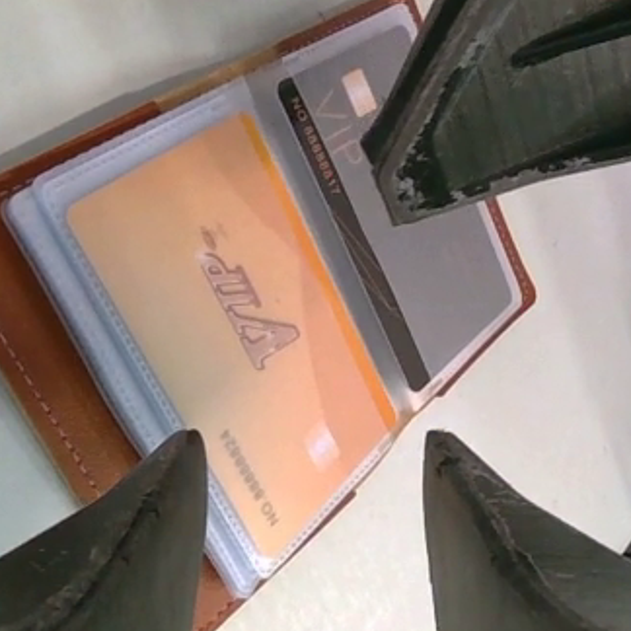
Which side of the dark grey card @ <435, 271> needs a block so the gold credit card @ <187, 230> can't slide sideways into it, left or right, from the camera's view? Left.
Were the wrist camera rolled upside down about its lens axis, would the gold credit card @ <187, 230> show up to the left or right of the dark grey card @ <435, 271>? Right.
